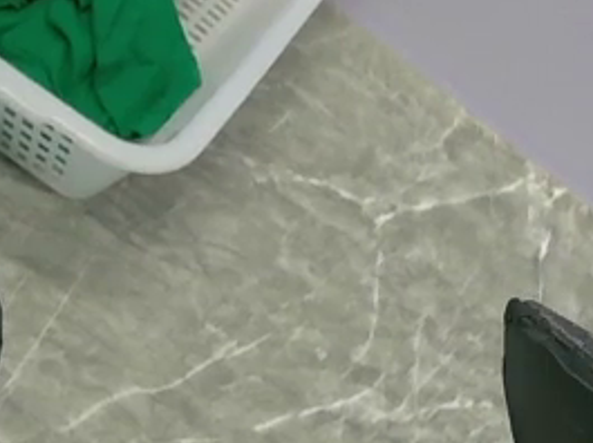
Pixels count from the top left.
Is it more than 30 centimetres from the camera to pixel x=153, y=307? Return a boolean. true
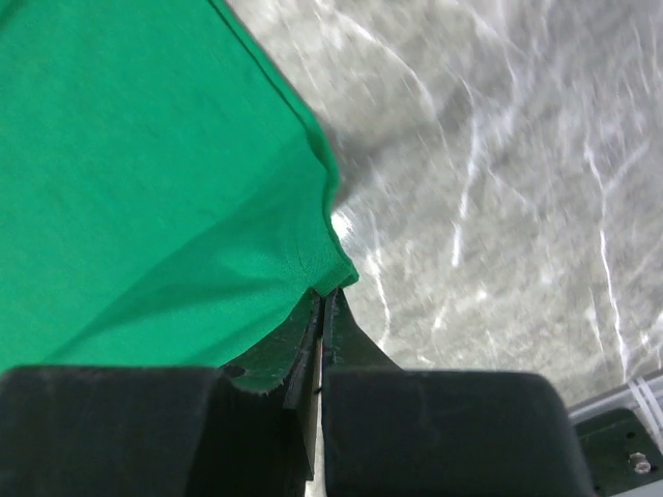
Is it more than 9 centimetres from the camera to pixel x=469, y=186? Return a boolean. true
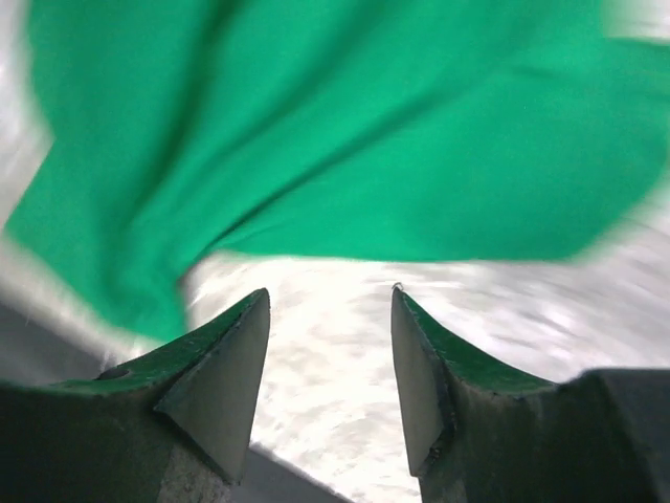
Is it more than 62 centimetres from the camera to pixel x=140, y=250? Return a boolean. false
